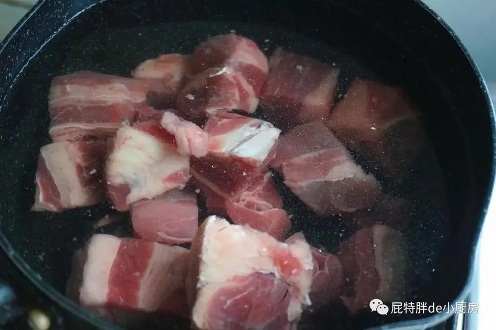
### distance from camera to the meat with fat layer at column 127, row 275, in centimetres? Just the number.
27.9

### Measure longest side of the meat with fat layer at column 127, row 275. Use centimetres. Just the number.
4.5

